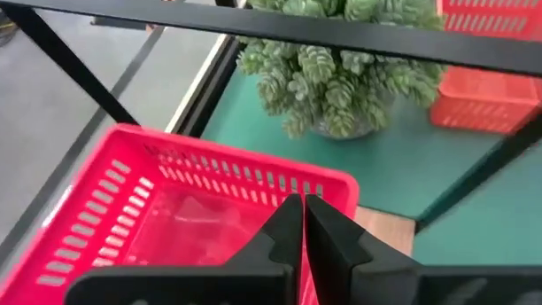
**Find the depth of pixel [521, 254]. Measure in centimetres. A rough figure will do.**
20

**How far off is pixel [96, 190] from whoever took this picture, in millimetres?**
174

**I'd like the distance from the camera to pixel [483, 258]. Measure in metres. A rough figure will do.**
0.20

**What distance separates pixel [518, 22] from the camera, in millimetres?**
280

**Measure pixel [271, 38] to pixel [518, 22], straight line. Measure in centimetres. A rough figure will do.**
33

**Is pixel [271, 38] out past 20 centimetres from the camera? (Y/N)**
N.

